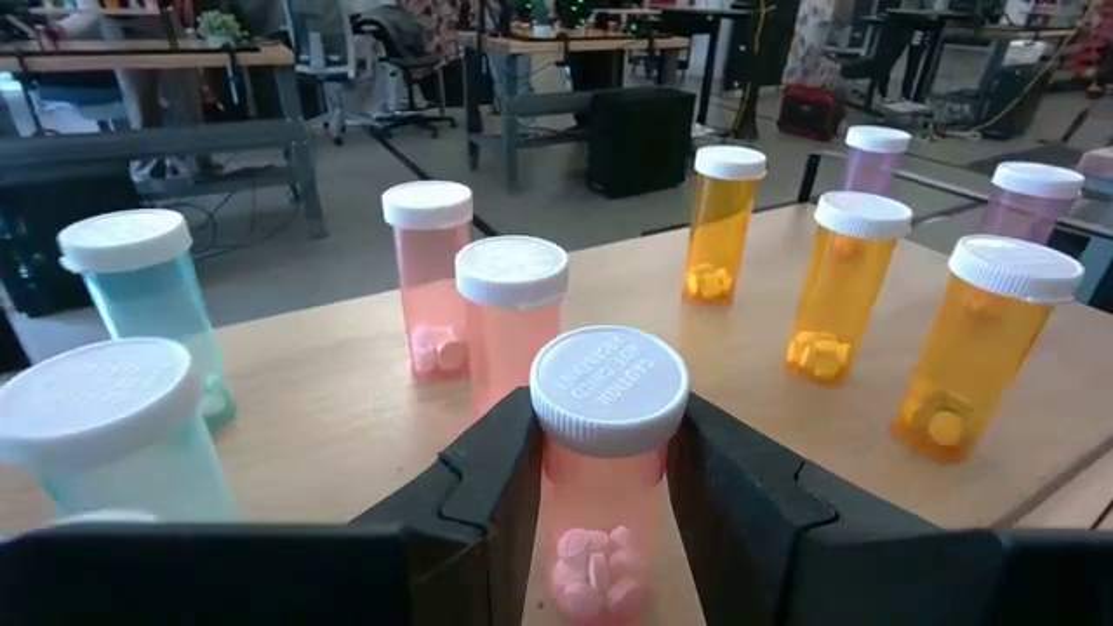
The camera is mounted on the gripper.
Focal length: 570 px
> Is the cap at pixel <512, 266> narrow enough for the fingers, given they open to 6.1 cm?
Yes.
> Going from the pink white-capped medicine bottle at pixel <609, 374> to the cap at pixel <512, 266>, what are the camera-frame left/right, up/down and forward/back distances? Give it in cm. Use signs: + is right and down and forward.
[-2, -2, 4]
